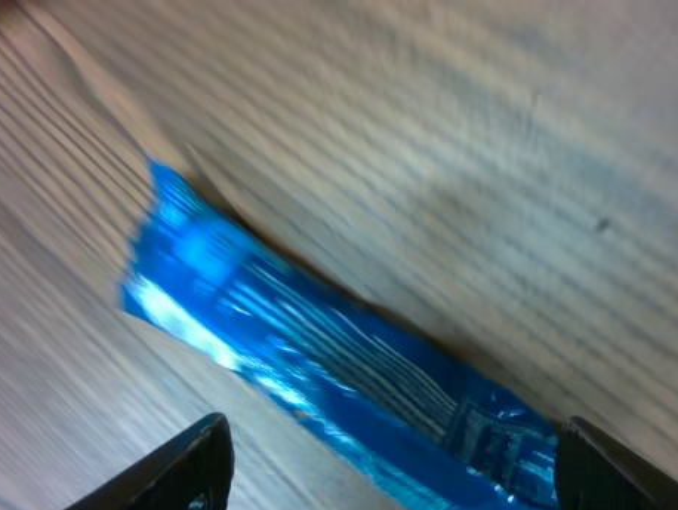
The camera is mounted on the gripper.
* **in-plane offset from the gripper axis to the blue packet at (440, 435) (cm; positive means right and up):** (1.8, -6.2)
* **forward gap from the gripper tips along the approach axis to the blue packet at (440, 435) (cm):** 6.6
